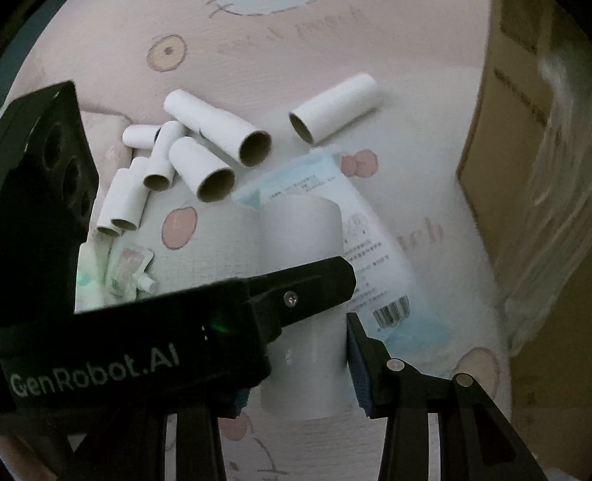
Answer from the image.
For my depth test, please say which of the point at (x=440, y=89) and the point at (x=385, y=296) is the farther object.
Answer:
point at (x=440, y=89)
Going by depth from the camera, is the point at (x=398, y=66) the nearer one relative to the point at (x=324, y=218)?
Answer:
no
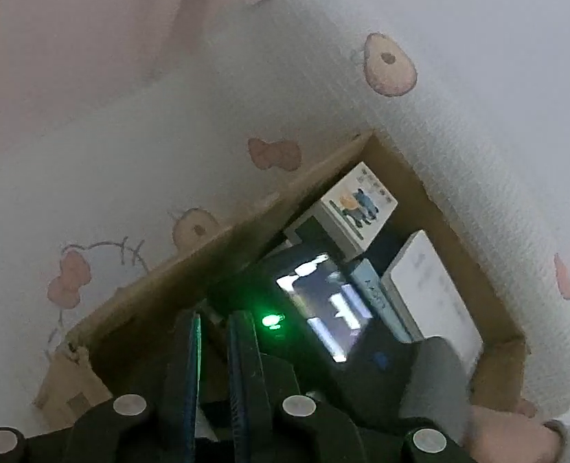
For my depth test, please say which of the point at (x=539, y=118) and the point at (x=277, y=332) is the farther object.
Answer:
point at (x=539, y=118)
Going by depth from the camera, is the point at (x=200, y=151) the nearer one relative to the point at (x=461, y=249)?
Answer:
no
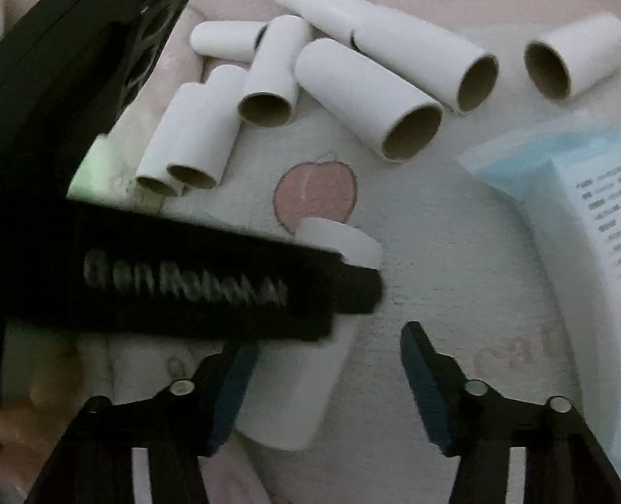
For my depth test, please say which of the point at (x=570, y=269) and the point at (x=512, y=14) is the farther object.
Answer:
point at (x=512, y=14)
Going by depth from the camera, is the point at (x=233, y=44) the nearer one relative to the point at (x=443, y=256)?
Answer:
no
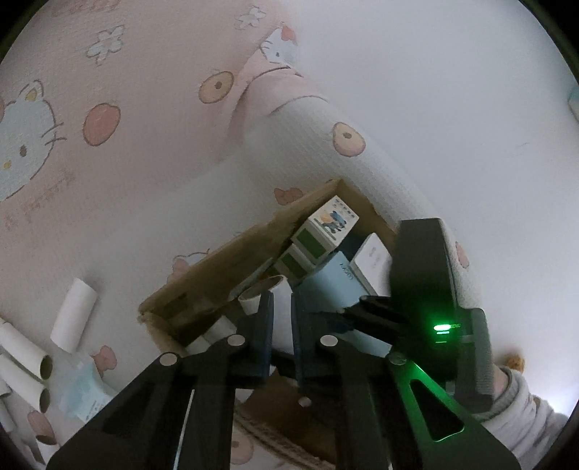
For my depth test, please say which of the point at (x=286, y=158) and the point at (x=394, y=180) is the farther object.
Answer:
point at (x=286, y=158)
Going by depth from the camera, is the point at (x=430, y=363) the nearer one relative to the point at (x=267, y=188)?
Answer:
yes
